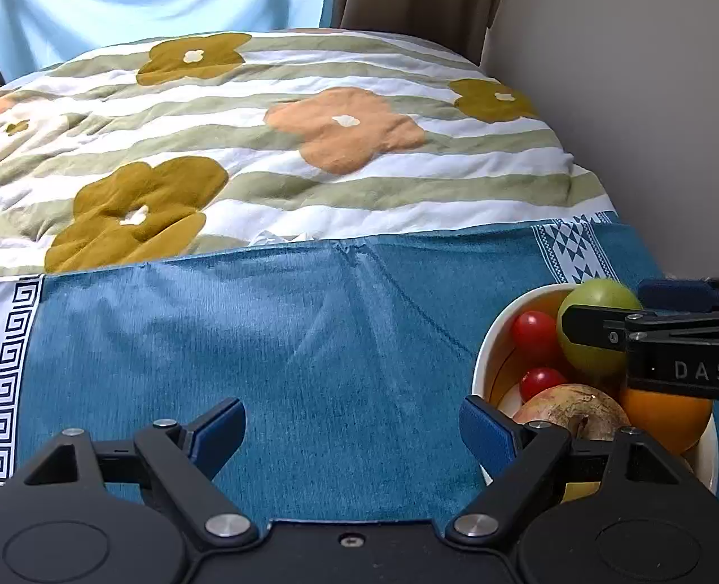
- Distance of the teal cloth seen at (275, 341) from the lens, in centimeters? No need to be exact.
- Depth: 25 cm.
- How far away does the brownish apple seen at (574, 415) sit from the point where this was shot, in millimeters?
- 172 mm.
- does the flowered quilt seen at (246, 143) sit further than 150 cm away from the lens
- no
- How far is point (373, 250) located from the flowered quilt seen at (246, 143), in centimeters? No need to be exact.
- Straight line: 47 cm.
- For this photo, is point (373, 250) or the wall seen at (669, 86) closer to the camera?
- Point (373, 250) is in front.
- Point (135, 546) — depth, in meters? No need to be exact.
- Approximately 0.05 m.
